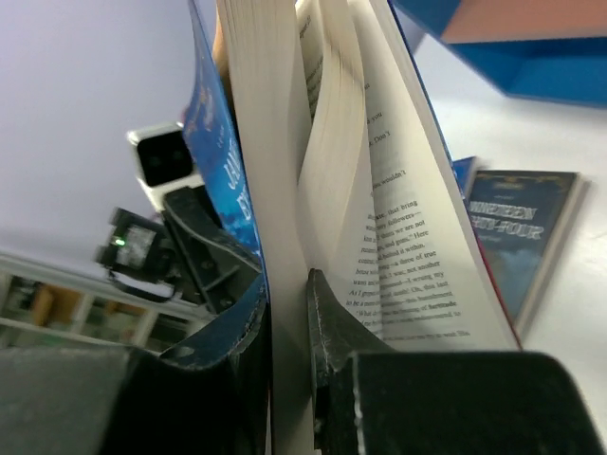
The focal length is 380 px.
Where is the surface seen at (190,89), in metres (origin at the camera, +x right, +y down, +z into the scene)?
(-0.216, -0.264, 0.697)

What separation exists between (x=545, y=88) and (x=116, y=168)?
0.721m

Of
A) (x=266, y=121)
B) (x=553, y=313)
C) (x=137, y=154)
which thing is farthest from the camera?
(x=553, y=313)

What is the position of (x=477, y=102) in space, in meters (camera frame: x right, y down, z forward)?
(0.254, -0.189, 0.548)

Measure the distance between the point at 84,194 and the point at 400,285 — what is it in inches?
29.68

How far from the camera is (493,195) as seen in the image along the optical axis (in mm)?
445

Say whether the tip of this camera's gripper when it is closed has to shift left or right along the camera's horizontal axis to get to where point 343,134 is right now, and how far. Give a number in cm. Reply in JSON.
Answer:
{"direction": "right", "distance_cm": 2.0}

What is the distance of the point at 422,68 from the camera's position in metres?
0.703

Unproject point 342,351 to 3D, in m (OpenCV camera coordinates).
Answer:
(0.007, 0.024, 0.074)

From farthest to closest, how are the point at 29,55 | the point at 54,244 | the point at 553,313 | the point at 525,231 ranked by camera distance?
the point at 54,244, the point at 29,55, the point at 525,231, the point at 553,313

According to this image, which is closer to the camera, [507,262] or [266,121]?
[266,121]

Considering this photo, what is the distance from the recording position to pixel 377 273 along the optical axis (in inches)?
6.38

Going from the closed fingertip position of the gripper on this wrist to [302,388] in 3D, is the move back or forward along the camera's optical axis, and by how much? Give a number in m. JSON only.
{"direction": "back", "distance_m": 0.034}

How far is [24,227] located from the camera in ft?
2.424

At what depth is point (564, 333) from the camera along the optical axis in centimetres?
34.8

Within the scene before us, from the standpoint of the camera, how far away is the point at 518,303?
37.5 centimetres

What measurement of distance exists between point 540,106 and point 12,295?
2877 millimetres

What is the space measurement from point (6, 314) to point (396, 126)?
3007 millimetres

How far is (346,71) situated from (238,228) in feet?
0.422

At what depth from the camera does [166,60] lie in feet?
2.184

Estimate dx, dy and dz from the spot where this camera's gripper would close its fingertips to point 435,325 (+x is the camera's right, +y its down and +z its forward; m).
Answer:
(0.063, 0.023, 0.015)

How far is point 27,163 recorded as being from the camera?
0.687 metres

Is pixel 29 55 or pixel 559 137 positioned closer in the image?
pixel 559 137

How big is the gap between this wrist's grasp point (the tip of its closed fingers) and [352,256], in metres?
0.026

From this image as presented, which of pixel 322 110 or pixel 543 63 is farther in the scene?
pixel 543 63

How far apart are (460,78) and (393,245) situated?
0.547 meters

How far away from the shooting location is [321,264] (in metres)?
0.140
